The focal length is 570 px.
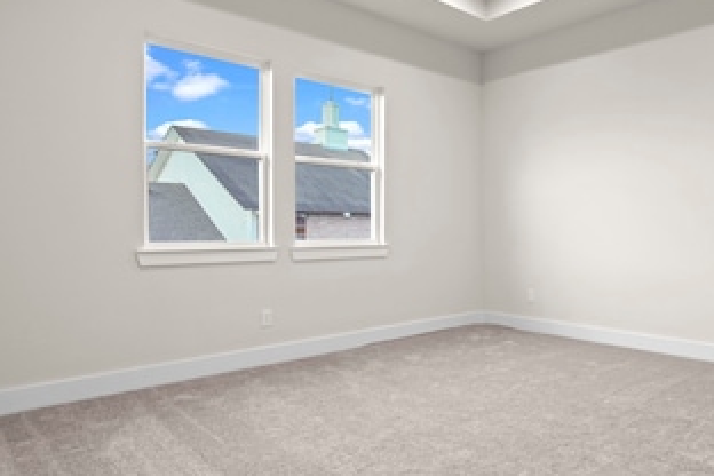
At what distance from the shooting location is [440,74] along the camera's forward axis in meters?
5.71

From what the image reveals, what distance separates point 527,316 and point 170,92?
366 cm

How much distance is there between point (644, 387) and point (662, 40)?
283 centimetres

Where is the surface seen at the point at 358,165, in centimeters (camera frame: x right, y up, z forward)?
(8, 64, 521)

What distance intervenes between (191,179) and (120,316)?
1.06 metres

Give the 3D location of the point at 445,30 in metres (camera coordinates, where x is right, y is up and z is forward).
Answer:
(0.90, 1.99, 5.44)

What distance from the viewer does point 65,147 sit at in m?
3.91

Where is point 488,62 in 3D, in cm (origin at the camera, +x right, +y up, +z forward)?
(145, 188, 596)

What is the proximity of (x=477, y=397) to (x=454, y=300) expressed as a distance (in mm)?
2443

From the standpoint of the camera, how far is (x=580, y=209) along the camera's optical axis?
4.99 meters

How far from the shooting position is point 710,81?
3.94m

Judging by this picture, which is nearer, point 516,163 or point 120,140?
point 120,140

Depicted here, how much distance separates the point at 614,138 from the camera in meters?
4.68

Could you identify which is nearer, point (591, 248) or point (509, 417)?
point (509, 417)

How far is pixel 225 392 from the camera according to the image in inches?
154

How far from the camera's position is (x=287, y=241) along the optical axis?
4742 millimetres

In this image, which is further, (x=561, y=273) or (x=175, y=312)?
(x=561, y=273)

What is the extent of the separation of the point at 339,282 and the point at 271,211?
85cm

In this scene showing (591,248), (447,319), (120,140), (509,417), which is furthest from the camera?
(447,319)

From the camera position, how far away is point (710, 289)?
12.9ft

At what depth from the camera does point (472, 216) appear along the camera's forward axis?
6.00 metres

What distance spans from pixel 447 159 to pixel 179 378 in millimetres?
3142

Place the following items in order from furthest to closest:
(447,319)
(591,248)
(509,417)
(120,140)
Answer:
(447,319), (591,248), (120,140), (509,417)
